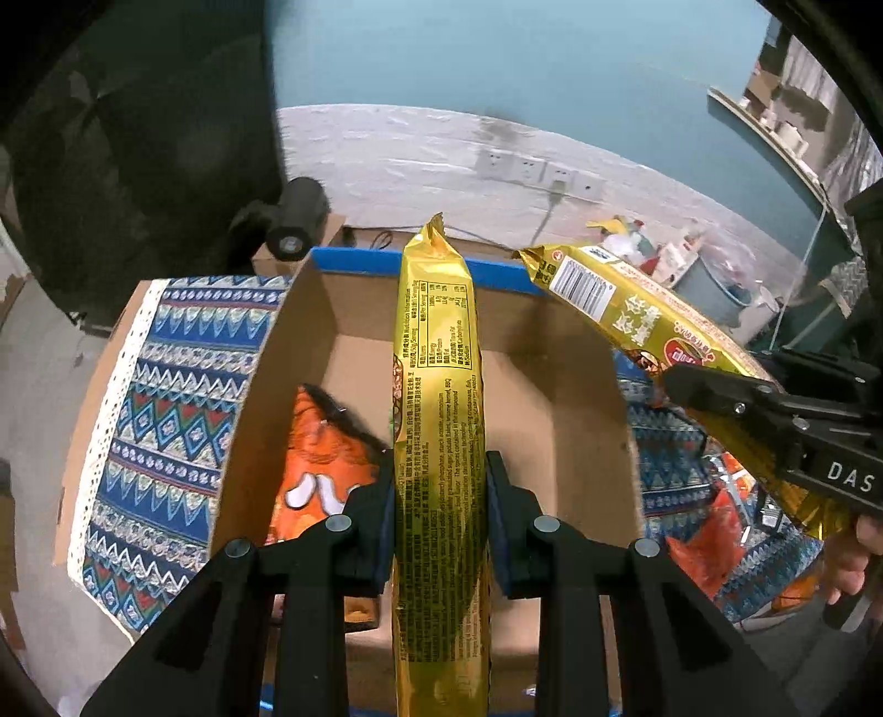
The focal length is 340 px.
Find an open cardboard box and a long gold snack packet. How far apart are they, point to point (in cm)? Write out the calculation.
Open cardboard box: pixel (558, 419), depth ≈ 29.1 cm
Long gold snack packet: pixel (436, 353), depth ≈ 11.7 cm
Difference across the image ≈ 11.9 cm
Depth difference = 29.1 - 11.7 = 17.4 cm
Total distance = sqrt(difference across the image^2 + depth difference^2) = sqrt(11.9^2 + 17.4^2) = 21.1 cm
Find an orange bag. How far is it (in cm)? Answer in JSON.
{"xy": [320, 464], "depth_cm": 19.1}
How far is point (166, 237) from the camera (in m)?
0.396
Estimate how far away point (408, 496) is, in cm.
9.6
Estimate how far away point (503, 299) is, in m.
0.269
